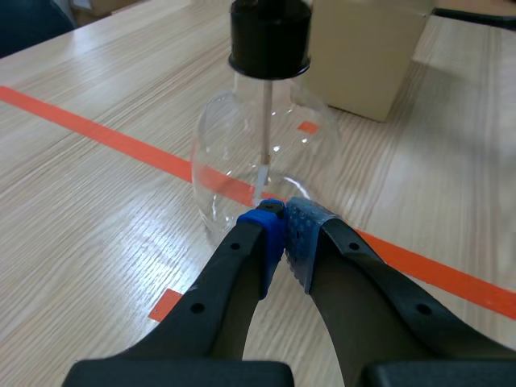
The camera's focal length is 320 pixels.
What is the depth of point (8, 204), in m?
0.235
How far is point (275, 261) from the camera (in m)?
0.126
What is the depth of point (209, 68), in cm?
38.8
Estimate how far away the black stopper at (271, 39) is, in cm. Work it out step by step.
Physical span ~ 3.4 cm
Opposite edges: (231, 38), (308, 40)
Span in the image = sqrt((308 - 231)**2 + (40 - 38)**2) = 77 px
Distance from the camera = focal length * physical span / span in the image = 320 * 3.4 / 77 = 14.1 cm
